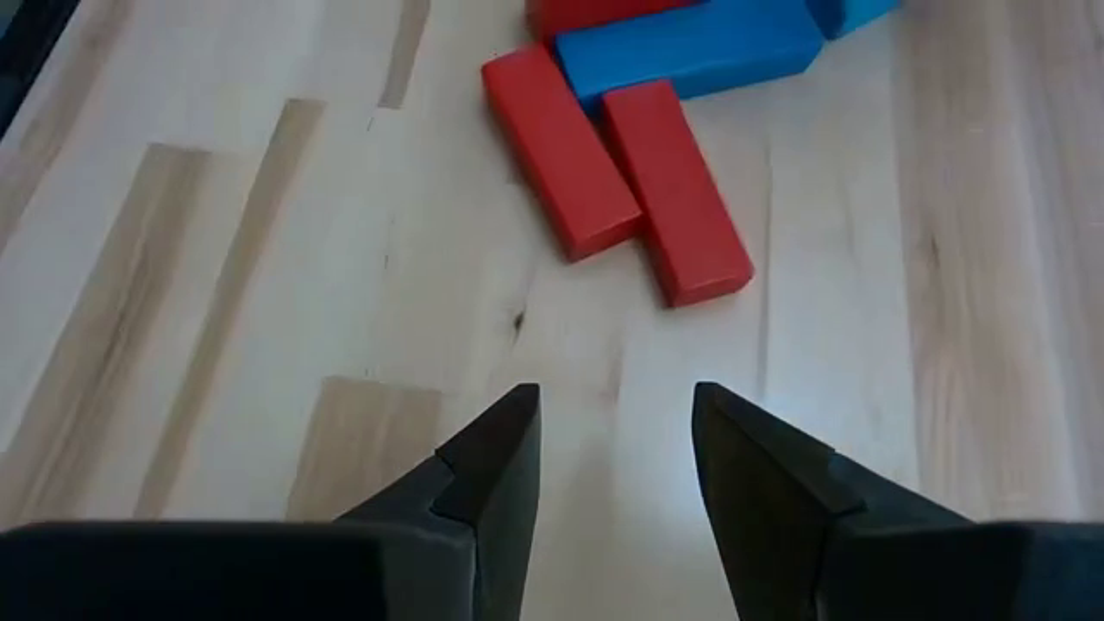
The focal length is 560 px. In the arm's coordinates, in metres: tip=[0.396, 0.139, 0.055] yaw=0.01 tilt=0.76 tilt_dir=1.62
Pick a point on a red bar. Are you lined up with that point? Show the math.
Red bar: at (696, 247)
Where the gripper would land if it went straight down: (606, 454)
Error right in the image ~ 0.028 m
Error up in the image ~ 0.059 m
Image right, in the arm's axes = (cos(yaw), sin(yaw)) = (cos(0.01), sin(0.01)) = (1.000, 0.010)
Image up, in the arm's axes = (-sin(yaw), cos(yaw)) = (-0.010, 1.000)
Move = error right * image right + error up * image up = 0.028 * (1.000, 0.010) + 0.059 * (-0.010, 1.000) = (0.027, 0.059) m
New position = tip + move = (0.396, 0.139) + (0.027, 0.059) = (0.423, 0.198) m
Distance to move = sqrt(0.027**2 + 0.059**2) = 0.065 m
Lined up (within 0.02 m)? 0.065 >= 0.02, so no
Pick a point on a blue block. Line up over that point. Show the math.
Blue block: at (727, 43)
Where the gripper would land if it went straight down: (606, 454)
Error right in the image ~ 0.044 m
Error up in the image ~ 0.136 m
Image right, in the arm's axes = (cos(yaw), sin(yaw)) = (cos(0.01), sin(0.01)) = (1.000, 0.010)
Image up, in the arm's axes = (-sin(yaw), cos(yaw)) = (-0.010, 1.000)
Move = error right * image right + error up * image up = 0.044 * (1.000, 0.010) + 0.136 * (-0.010, 1.000) = (0.043, 0.136) m
New position = tip + move = (0.396, 0.139) + (0.043, 0.136) = (0.439, 0.275) m
Distance to move = sqrt(0.043**2 + 0.136**2) = 0.143 m
Lined up before moving (within 0.02 m)? 0.143 >= 0.02, so no
